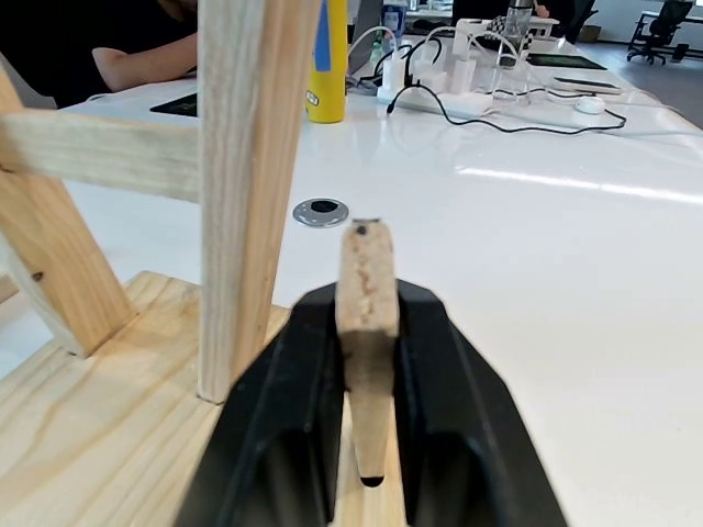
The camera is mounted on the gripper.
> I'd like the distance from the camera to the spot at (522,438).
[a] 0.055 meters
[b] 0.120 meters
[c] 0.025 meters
[a] 0.055 meters
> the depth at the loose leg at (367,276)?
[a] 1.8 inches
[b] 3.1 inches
[b] 3.1 inches
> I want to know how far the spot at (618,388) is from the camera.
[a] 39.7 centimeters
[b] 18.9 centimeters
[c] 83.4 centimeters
[b] 18.9 centimeters
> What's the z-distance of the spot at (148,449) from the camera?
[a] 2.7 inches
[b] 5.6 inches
[b] 5.6 inches
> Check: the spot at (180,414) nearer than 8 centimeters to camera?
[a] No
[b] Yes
[a] No
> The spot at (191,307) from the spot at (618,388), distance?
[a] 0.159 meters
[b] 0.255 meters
[b] 0.255 meters
